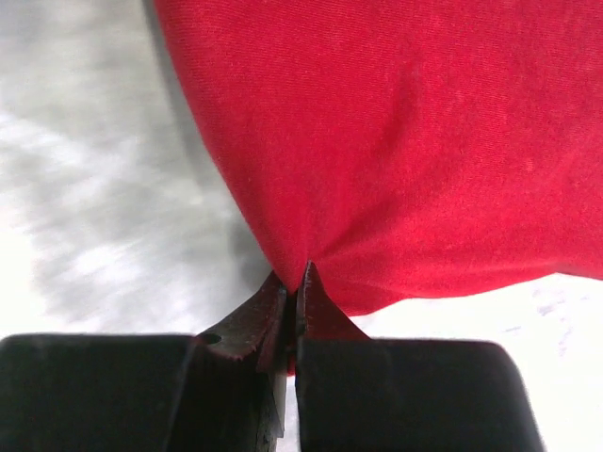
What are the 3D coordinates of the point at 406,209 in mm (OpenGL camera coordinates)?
(43, 6, -164)

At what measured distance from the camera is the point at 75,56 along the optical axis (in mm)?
111

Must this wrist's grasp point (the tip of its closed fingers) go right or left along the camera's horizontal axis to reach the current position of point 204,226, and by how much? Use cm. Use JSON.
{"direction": "left", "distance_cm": 3.6}

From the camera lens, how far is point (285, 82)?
0.429 feet

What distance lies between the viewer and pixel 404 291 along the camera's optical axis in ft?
0.608

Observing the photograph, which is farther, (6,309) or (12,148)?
(6,309)

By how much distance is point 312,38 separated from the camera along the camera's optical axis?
0.413 ft

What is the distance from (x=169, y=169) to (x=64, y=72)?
42 mm

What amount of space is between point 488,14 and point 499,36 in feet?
0.033

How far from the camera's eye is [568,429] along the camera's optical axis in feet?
1.028

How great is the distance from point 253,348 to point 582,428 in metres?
0.388

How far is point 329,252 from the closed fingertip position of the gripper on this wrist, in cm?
2.0

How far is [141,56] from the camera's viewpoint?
116mm

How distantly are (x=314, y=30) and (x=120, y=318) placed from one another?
135 mm

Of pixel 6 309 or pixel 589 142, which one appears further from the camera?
pixel 589 142

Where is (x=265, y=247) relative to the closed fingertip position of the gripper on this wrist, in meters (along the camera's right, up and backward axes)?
(-0.012, 0.009, 0.000)

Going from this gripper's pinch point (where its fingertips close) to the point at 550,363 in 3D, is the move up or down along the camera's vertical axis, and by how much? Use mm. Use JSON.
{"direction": "down", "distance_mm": 80}

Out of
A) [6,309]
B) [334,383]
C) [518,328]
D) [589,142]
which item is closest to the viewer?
[334,383]

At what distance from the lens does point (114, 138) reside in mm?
124

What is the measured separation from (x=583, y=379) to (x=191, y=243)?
313mm

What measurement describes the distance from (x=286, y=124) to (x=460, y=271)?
0.117m

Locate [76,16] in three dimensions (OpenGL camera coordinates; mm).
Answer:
(-68, 61, -108)

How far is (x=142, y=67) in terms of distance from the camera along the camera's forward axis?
11.8cm

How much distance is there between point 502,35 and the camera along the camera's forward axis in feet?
0.472

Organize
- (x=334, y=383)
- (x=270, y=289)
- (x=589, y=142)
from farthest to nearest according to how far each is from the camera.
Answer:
(x=589, y=142), (x=270, y=289), (x=334, y=383)

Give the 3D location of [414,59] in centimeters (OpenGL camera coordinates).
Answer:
(4.0, 6.2, -13.9)

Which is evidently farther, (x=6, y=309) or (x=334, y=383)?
(x=6, y=309)
